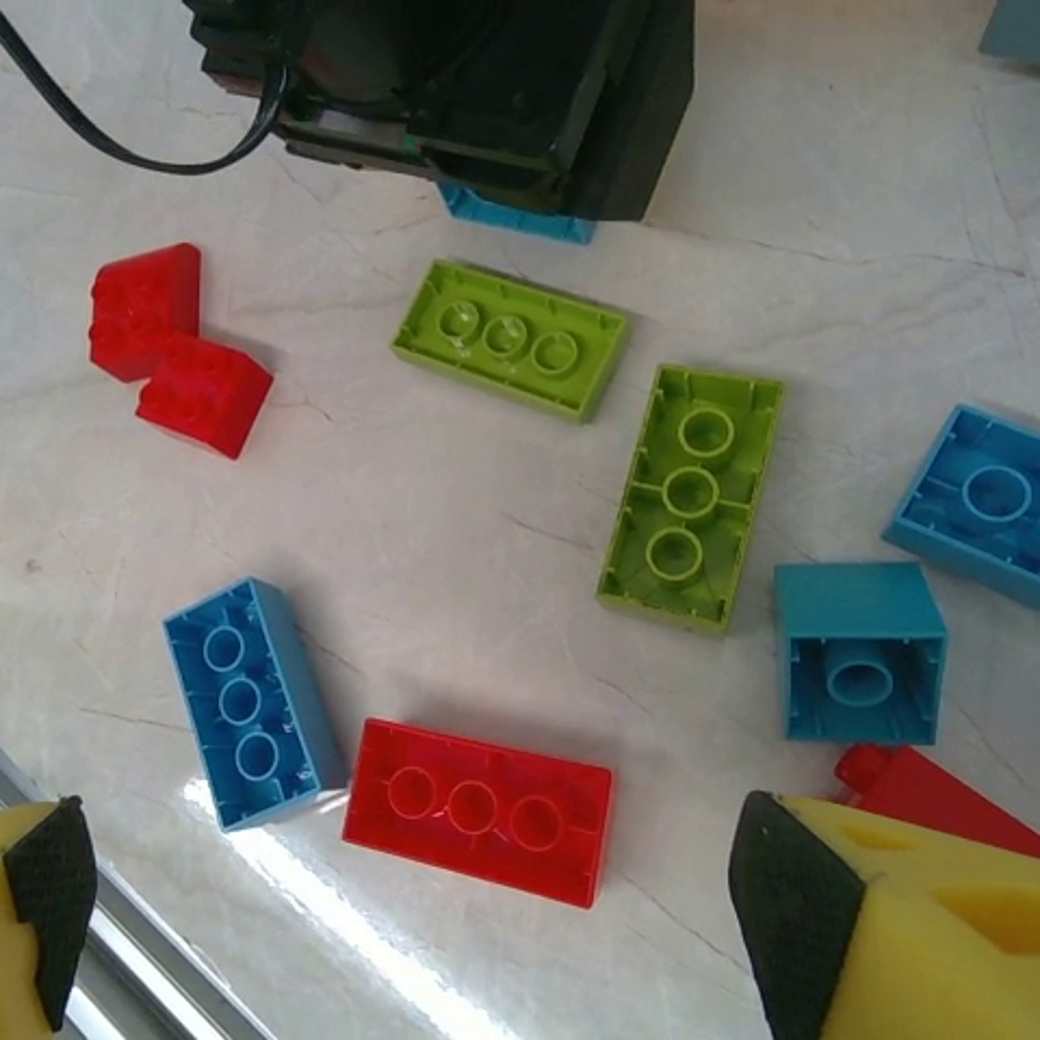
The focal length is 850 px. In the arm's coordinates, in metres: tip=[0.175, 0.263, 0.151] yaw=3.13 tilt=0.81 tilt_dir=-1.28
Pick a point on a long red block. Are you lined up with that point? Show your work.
Long red block: at (510, 817)
Going straight down, the gripper lands at: (564, 814)
Gap right in the picture ≈ -0.013 m
Gap up in the picture ≈ -0.001 m
Picture right, in the arm's axes = (cos(yaw), sin(yaw)) = (cos(3.13), sin(3.13)) = (-1.000, 0.012)
Picture up, in the arm's axes = (-sin(yaw), cos(yaw)) = (-0.012, -1.000)
Move = gap right * picture right + gap up * picture up = -0.013 * (-1.000, 0.012) + (-0.001) * (-0.012, -1.000) = (0.013, 0.001) m
Goal = tip + move = (0.175, 0.263) + (0.013, 0.001) = (0.188, 0.264) m
Length of the move = sqrt(0.013^2 + 0.001^2) = 0.013 m
Lined up (within 0.02 m)? 0.013 < 0.02, so yes
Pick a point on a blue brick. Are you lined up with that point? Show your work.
Blue brick: at (256, 705)
Going straight down, the gripper lands at: (564, 814)
Gap right in the picture ≈ -0.087 m
Gap up in the picture ≈ 0.030 m
Picture right, in the arm's axes = (cos(yaw), sin(yaw)) = (cos(3.13), sin(3.13)) = (-1.000, 0.012)
Picture up, in the arm's axes = (-sin(yaw), cos(yaw)) = (-0.012, -1.000)
Move = gap right * picture right + gap up * picture up = -0.087 * (-1.000, 0.012) + 0.030 * (-0.012, -1.000) = (0.087, -0.031) m
Goal = tip + move = (0.175, 0.263) + (0.087, -0.031) = (0.262, 0.232) m
Length of the move = sqrt(0.087^2 + (-0.031)^2) = 0.092 m
Lined up (within 0.02 m)? 0.092 >= 0.02, so no
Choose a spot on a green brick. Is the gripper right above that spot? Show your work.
Green brick: at (694, 488)
Going straight down, the gripper lands at: (564, 814)
Gap right in the picture ≈ 0.037 m
Gap up in the picture ≈ 0.078 m
Picture right, in the arm's axes = (cos(yaw), sin(yaw)) = (cos(3.13), sin(3.13)) = (-1.000, 0.012)
Picture up, in the arm's axes = (-sin(yaw), cos(yaw)) = (-0.012, -1.000)
Move = gap right * picture right + gap up * picture up = 0.037 * (-1.000, 0.012) + 0.078 * (-0.012, -1.000) = (-0.038, -0.078) m
Goal = tip + move = (0.175, 0.263) + (-0.038, -0.078) = (0.137, 0.185) m
Length of the move = sqrt((-0.038)^2 + (-0.078)^2) = 0.087 m
Lined up (within 0.02 m)? 0.087 >= 0.02, so no
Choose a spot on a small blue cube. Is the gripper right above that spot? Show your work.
Small blue cube: at (863, 629)
Going straight down, the gripper lands at: (564, 814)
Gap right in the picture ≈ 0.068 m
Gap up in the picture ≈ 0.038 m
Picture right, in the arm's axes = (cos(yaw), sin(yaw)) = (cos(3.13), sin(3.13)) = (-1.000, 0.012)
Picture up, in the arm's axes = (-sin(yaw), cos(yaw)) = (-0.012, -1.000)
Move = gap right * picture right + gap up * picture up = 0.068 * (-1.000, 0.012) + 0.038 * (-0.012, -1.000) = (-0.068, -0.037) m
Goal = tip + move = (0.175, 0.263) + (-0.068, -0.037) = (0.107, 0.226) m
Length of the move = sqrt((-0.068)^2 + (-0.037)^2) = 0.077 m
Lined up (within 0.02 m)? 0.077 >= 0.02, so no
